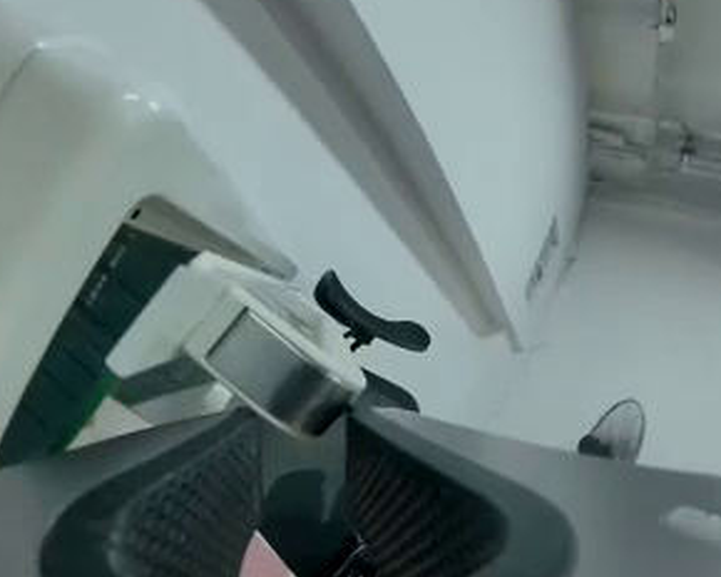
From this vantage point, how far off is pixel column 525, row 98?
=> 1.33 m
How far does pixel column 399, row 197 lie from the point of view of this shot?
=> 1.16 m
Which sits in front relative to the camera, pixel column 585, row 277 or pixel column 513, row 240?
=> pixel column 513, row 240
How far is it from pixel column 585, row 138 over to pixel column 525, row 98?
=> 1.44 m
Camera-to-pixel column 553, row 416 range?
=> 2.59 m
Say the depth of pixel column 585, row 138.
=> 2.38 m
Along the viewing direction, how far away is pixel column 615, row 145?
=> 2.40 m
